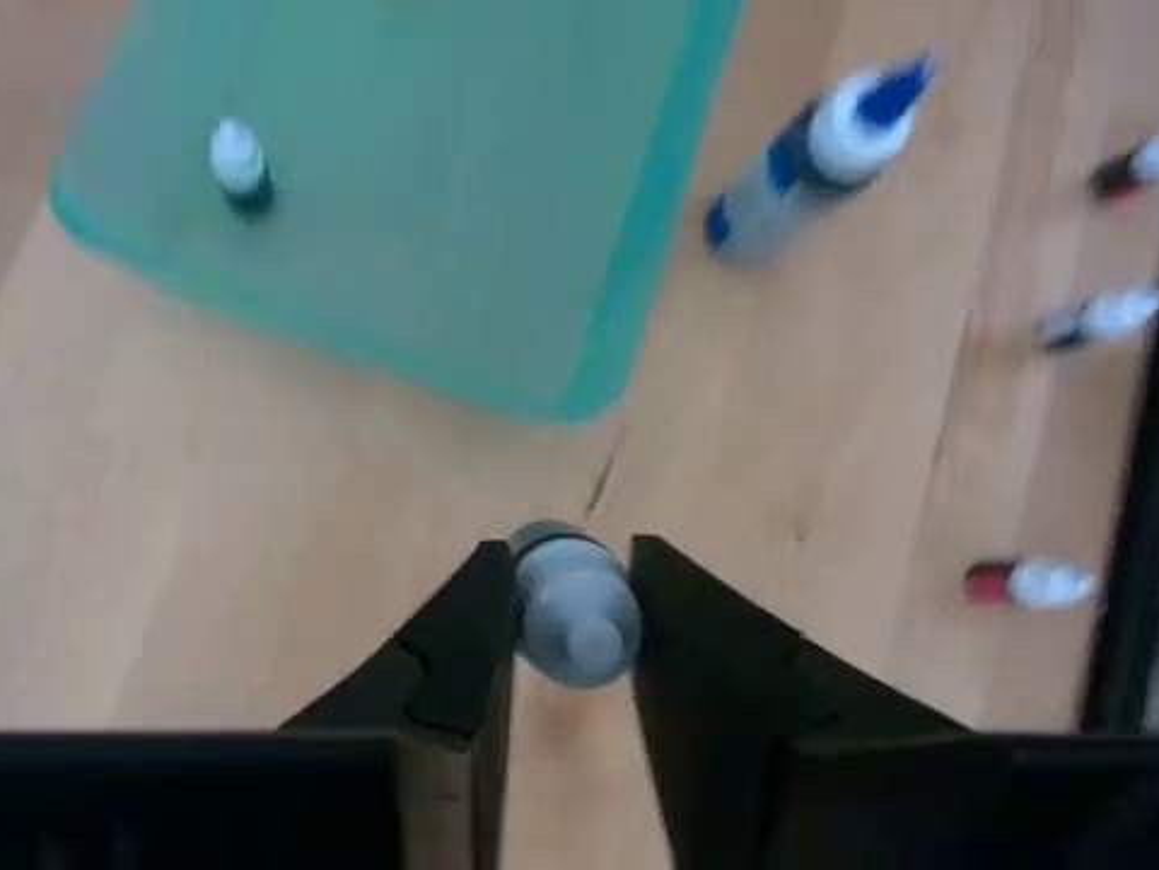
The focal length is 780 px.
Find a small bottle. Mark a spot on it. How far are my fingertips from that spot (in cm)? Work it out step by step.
Where the fingertips would meet: at (570, 579), depth ≈ 11.0 cm
Small bottle: at (836, 146), depth ≈ 25.0 cm
Forward = object depth - fingertip depth = 25.0 - 11.0 = 14.0 cm
Right of the fingertips ≈ 9.9 cm
Down from the fingertips ≈ -11.4 cm
Total distance = √(forward² + right² + down²) = √(14.0² + 9.9² + (-11.4)²) = 20.6 cm
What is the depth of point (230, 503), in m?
0.292
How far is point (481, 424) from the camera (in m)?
0.310
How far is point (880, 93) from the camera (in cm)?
24.0
